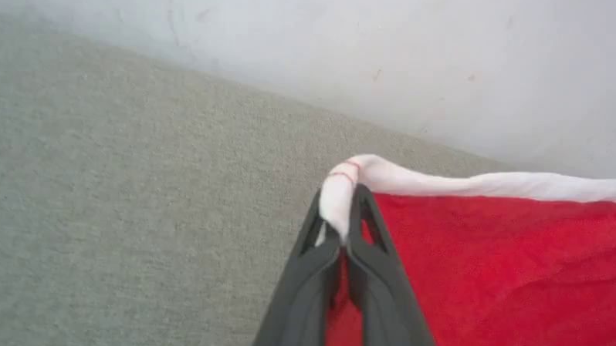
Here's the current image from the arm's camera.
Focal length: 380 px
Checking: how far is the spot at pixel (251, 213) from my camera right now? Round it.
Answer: 0.28 m.
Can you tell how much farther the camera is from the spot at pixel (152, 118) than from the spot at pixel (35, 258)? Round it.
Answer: 0.09 m.
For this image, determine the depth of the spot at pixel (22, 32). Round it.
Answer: 0.34 m.
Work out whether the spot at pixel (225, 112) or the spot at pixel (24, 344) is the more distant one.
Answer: The spot at pixel (225, 112).
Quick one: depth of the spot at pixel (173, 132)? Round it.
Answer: 0.31 m.
